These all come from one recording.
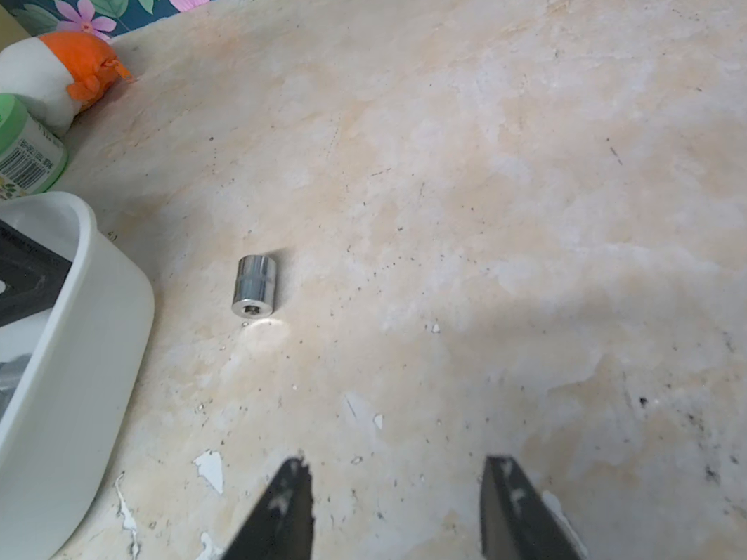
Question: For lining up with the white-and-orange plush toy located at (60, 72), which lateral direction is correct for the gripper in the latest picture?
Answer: left

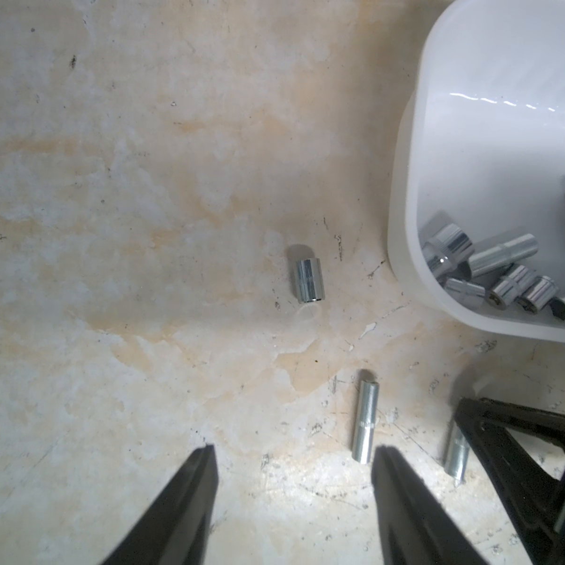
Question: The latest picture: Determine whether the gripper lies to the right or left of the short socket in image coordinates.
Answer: left

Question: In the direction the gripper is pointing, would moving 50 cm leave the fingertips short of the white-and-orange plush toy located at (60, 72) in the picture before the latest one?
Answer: No.

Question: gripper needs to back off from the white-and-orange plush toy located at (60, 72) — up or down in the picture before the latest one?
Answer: down

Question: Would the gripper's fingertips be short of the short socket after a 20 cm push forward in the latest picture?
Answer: No.

